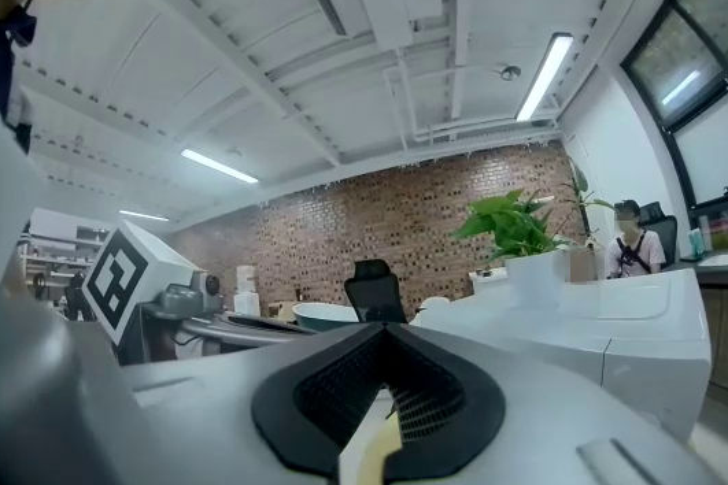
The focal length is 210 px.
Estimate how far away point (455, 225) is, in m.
2.663
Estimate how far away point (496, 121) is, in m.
2.333
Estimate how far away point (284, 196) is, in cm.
340.7
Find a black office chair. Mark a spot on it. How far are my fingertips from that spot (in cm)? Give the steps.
Where the fingertips would meet: at (375, 324), depth ≈ 10.7 cm
Black office chair: at (377, 287), depth ≈ 174.1 cm
Ahead = object depth − fingertip depth = 174.1 − 10.7 = 163.4 cm
Right of the fingertips ≈ -8.5 cm
Down from the fingertips ≈ 46.8 cm
Distance = √(ahead² + right² + down²) = √(163.4² + (-8.5)² + 46.8²) = 170.2 cm
